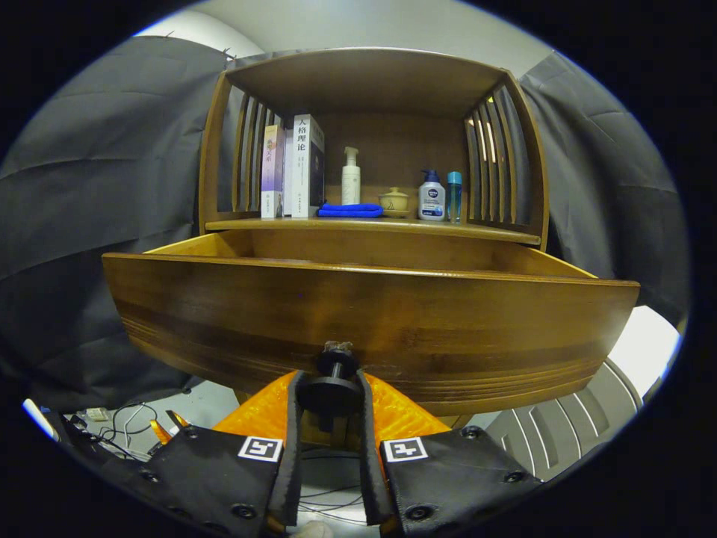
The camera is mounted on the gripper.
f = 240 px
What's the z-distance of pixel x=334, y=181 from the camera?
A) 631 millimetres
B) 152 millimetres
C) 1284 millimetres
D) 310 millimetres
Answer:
A) 631 millimetres
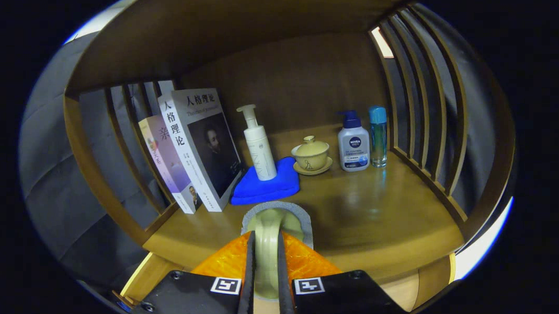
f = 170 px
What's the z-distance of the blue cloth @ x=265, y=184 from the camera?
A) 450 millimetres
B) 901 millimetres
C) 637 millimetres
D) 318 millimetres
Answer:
D) 318 millimetres
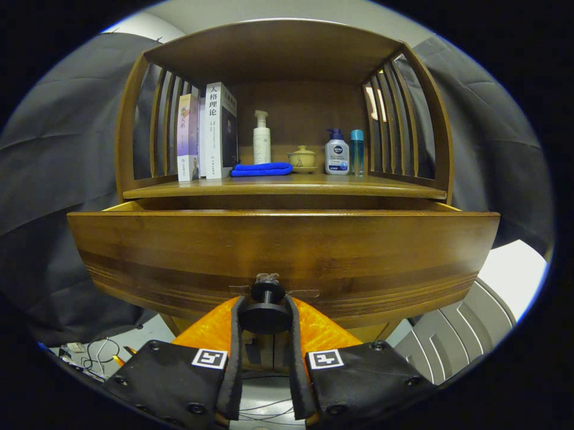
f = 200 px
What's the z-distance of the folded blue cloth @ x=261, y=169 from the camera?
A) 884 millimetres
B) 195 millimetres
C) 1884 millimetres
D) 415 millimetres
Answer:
D) 415 millimetres
